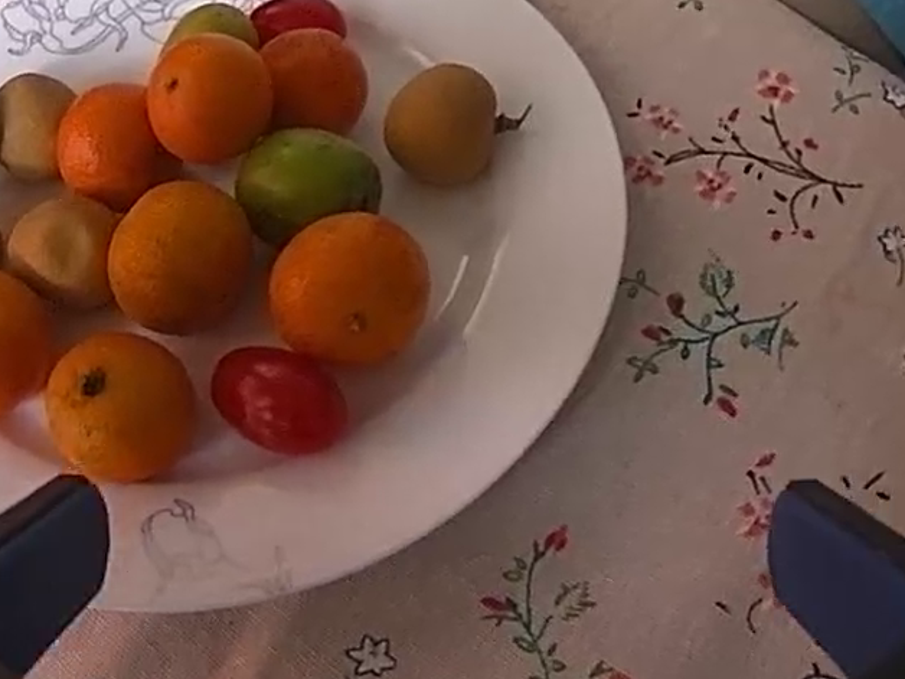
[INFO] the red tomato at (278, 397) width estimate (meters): 0.020
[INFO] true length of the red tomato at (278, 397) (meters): 0.030
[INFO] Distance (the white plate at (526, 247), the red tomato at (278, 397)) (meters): 0.067
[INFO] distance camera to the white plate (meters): 0.244
